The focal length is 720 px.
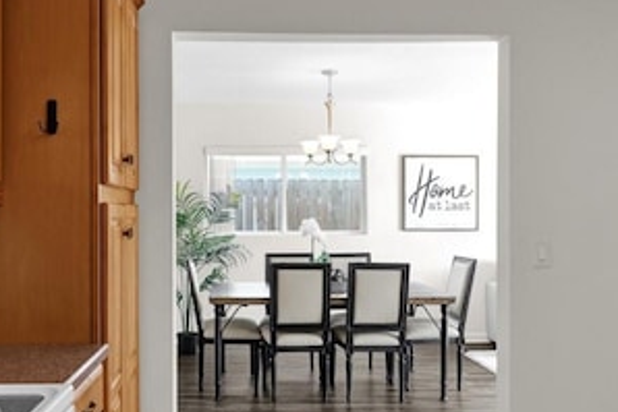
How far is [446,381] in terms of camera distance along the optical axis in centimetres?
524

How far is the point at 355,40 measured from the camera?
2.92 m

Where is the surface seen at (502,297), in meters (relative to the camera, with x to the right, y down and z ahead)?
(0.78, 0.37, 3.03)

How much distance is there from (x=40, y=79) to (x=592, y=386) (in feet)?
7.80

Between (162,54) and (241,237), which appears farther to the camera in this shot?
(241,237)

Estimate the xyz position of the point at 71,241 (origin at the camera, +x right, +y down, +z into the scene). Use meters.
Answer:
(-0.70, 0.10, 2.05)

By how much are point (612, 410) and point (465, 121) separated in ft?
15.1

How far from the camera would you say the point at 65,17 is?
2046mm

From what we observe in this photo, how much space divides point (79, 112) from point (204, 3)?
967mm

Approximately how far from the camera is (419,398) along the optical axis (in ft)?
16.2

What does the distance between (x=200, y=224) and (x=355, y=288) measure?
2.37 m

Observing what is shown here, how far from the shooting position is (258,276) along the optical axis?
699 centimetres

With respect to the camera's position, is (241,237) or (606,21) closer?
(606,21)

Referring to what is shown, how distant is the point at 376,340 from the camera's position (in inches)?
190

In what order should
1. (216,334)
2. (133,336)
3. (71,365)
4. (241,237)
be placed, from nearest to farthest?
1. (71,365)
2. (133,336)
3. (216,334)
4. (241,237)

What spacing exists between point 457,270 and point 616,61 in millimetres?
3051

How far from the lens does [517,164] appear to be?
293 centimetres

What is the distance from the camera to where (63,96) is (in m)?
2.05

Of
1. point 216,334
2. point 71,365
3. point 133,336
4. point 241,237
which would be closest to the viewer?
point 71,365

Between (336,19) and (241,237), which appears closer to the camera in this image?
(336,19)

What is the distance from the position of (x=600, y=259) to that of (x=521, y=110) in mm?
670

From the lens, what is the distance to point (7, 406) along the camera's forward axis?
56.6 inches

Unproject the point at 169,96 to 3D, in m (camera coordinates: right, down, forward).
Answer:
(-0.55, -0.43, 2.80)
